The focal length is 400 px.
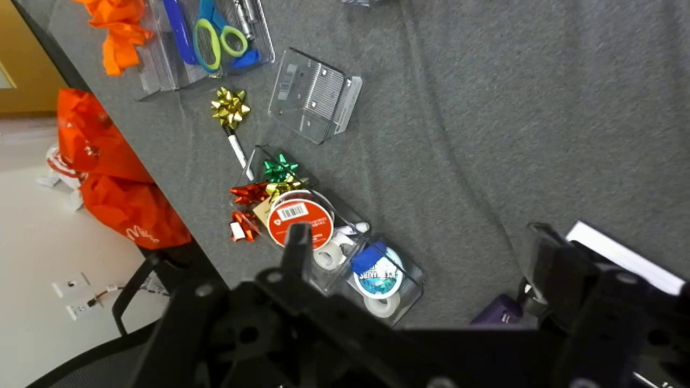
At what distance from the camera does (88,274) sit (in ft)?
5.901

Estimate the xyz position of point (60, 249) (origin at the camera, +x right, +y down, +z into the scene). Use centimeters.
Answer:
(-128.6, 25.4, 180.0)

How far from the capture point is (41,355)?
4.945 feet

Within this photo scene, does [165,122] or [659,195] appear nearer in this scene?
[659,195]

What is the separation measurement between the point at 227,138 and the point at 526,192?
0.506 m

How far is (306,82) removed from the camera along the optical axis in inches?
23.33

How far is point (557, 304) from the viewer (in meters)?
0.136

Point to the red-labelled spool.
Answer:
(291, 221)

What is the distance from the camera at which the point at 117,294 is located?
180.7 centimetres

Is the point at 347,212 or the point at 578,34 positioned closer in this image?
the point at 578,34

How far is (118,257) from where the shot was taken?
1.932 meters

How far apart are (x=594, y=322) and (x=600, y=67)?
447mm

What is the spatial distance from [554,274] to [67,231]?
2.220 m

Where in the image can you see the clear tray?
(412, 276)

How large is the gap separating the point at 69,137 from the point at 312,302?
1.956 m

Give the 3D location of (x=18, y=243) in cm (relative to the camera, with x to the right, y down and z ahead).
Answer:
(-140.8, 21.4, 171.4)

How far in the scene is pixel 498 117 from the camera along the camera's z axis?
49.7cm

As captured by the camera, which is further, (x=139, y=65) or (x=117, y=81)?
(x=117, y=81)

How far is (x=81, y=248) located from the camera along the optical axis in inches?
73.15
